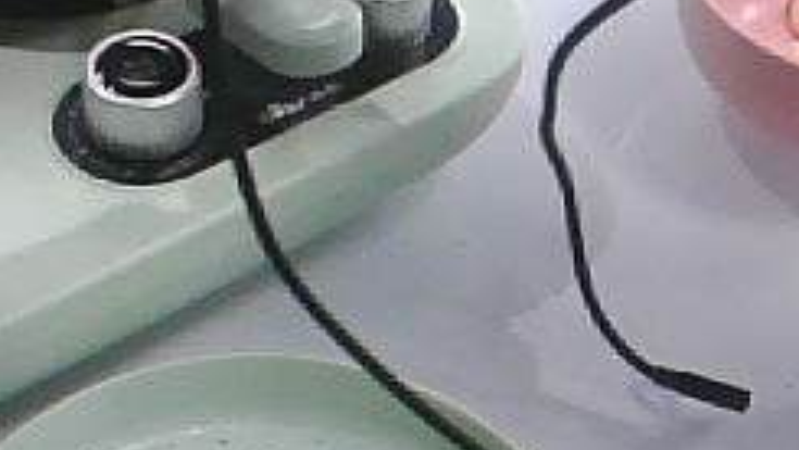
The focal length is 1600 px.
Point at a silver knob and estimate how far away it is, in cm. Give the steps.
Position in the image: (138, 102)
Endpoints: (141, 30), (141, 161)
Size in pixels = 161 - 30 = 131 px
Actual size: about 3.8 cm
Depth = focal length * actual size / size in pixels = 1600 * 3.8 / 131 = 46.4 cm
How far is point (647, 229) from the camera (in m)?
0.519
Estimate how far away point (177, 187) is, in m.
0.439
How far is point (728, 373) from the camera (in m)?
0.482
